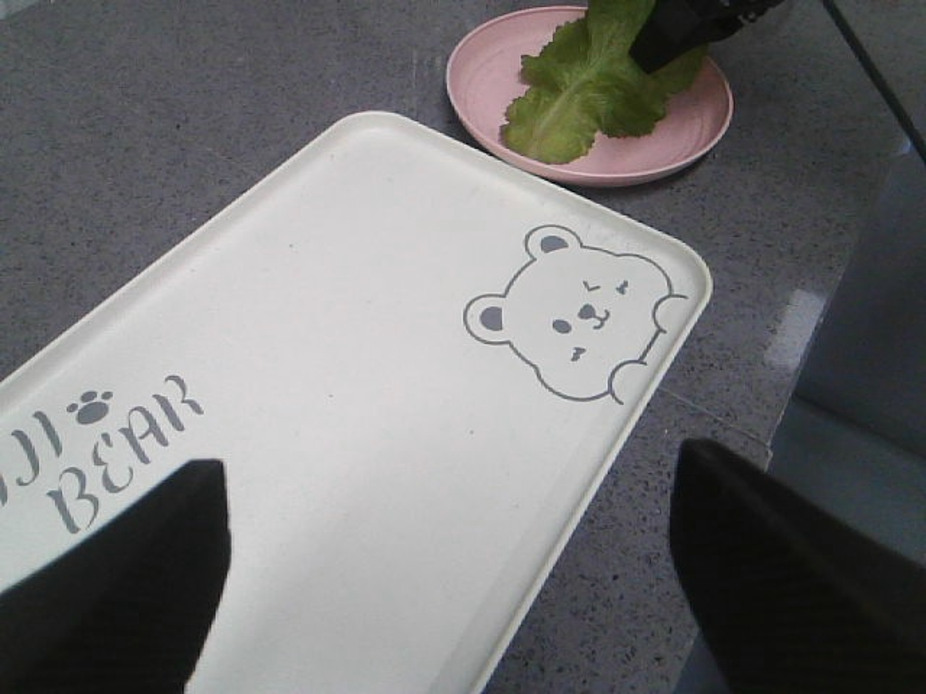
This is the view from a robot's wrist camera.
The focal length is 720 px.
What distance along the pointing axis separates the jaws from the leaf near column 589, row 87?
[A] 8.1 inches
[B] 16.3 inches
B
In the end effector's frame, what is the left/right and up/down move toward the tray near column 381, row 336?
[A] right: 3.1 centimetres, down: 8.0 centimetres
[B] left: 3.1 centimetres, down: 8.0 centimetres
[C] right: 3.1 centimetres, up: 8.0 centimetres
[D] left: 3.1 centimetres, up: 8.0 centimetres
B
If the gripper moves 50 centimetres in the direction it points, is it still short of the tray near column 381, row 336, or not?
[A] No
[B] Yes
A
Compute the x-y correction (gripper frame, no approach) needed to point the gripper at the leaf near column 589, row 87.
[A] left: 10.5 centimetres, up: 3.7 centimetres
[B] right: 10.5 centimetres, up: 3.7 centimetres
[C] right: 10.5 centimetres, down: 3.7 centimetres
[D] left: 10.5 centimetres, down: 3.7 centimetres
B
